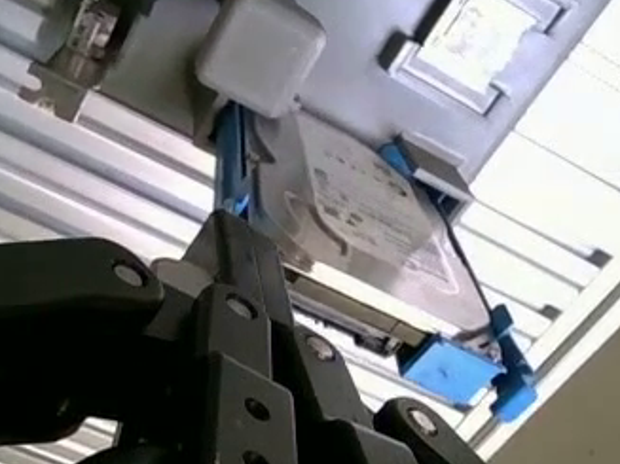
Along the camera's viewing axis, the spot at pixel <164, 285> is 4.9 inches out.
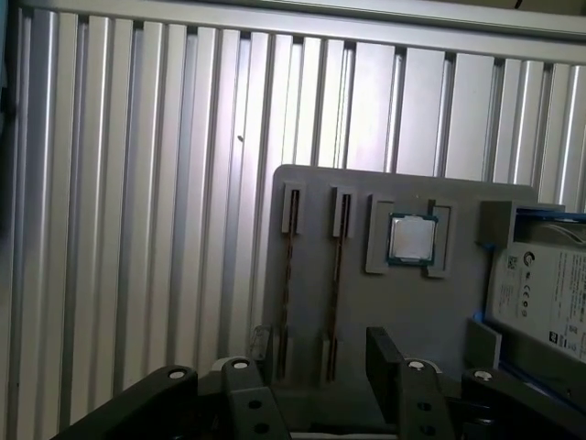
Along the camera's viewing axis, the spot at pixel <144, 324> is 11.0 inches out.
